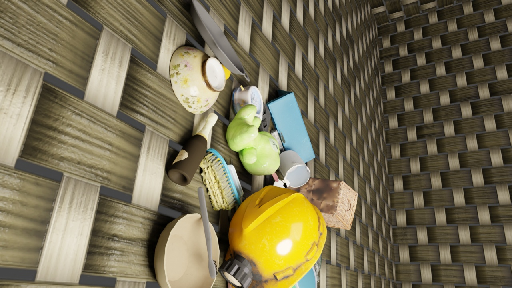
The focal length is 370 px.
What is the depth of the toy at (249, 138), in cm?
89.0
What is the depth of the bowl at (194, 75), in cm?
76.8
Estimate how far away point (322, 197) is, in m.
1.022
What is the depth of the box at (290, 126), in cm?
115.2
